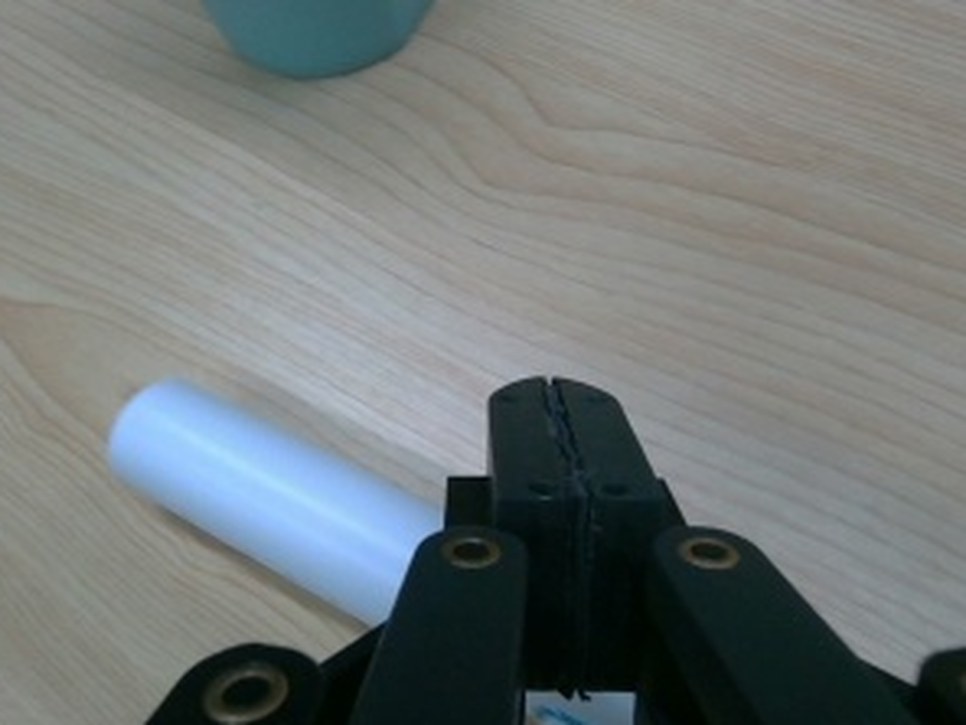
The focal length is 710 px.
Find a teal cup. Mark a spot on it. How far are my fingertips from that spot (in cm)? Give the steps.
Where the fingertips would meet: pixel (543, 446), depth ~ 11.2 cm
Teal cup: pixel (308, 40), depth ~ 19.8 cm
Ahead = object depth - fingertip depth = 19.8 - 11.2 = 8.6 cm
Right of the fingertips ~ -5.9 cm
Down from the fingertips ~ -10.8 cm
Straight-line distance = sqrt(ahead**2 + right**2 + down**2) = sqrt(8.6**2 + (-5.9)**2 + (-10.8)**2) = 15.0 cm
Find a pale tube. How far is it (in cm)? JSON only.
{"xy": [334, 527], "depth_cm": 13.2}
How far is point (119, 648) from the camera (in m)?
0.147
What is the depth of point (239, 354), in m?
0.173
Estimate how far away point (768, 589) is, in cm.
6.7
